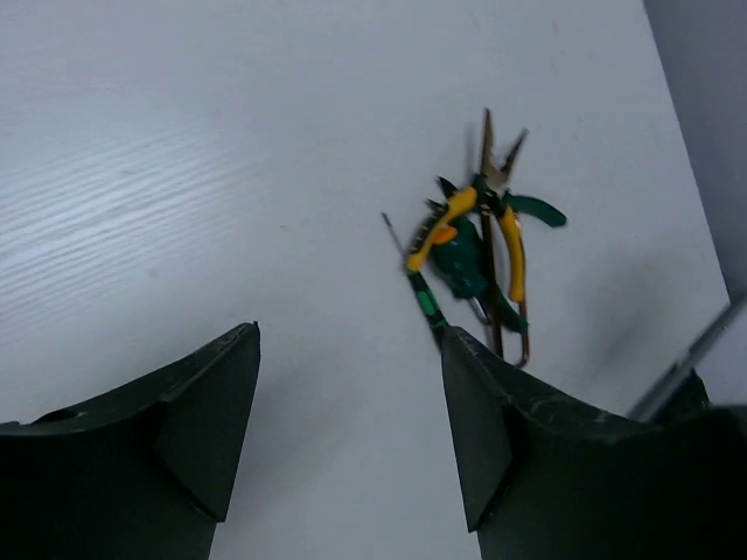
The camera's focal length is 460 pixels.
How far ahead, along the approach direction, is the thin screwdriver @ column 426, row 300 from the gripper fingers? approx. 0.140 metres
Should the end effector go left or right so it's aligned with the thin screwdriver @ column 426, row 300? right
